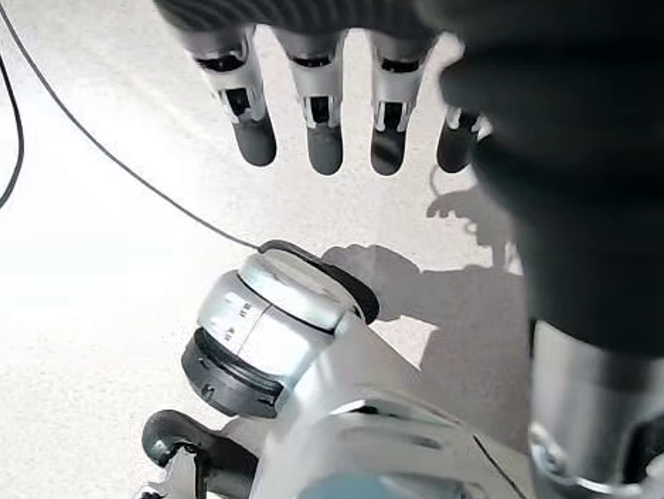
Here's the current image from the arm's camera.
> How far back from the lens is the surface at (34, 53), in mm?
Roughly 594 millimeters
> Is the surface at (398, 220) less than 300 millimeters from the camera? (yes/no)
No
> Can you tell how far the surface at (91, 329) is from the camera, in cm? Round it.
Roughly 60 centimeters
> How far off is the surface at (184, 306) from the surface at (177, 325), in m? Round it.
Roughly 0.03 meters
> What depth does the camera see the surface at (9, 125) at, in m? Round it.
Roughly 0.59 meters
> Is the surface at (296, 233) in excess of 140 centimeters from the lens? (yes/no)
No
